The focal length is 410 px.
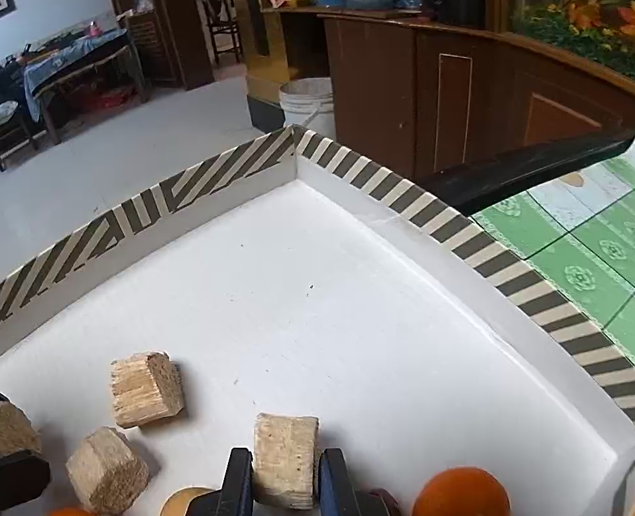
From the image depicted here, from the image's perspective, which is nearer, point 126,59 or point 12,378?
point 12,378

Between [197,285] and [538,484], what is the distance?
166mm

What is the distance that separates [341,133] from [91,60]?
8.283 ft

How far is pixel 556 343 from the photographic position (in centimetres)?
13.6

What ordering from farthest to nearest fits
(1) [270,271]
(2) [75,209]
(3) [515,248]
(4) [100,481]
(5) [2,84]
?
1. (5) [2,84]
2. (2) [75,209]
3. (3) [515,248]
4. (1) [270,271]
5. (4) [100,481]

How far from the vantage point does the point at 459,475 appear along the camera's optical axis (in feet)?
0.332

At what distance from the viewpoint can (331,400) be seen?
141 mm

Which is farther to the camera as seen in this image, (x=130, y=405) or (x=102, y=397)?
(x=102, y=397)

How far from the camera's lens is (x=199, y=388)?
0.146m

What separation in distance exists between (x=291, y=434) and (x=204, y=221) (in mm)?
136

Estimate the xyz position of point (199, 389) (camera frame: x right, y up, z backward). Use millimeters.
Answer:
(-45, -49, -146)

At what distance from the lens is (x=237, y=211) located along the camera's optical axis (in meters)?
0.221

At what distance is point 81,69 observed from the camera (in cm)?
273.7

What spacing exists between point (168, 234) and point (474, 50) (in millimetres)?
1212

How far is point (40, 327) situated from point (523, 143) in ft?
4.310

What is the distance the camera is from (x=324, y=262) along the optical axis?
19.2cm

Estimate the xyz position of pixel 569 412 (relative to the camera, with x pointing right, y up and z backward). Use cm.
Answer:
(10.2, -5.4, -13.2)

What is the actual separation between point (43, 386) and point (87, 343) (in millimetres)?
29

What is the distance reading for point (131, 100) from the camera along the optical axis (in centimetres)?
334.4

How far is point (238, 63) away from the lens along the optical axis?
12.339 feet

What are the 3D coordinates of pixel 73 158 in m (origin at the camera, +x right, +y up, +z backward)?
(-1.690, 0.819, -2.520)

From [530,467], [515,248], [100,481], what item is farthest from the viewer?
[515,248]

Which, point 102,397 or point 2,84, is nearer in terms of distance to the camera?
point 102,397
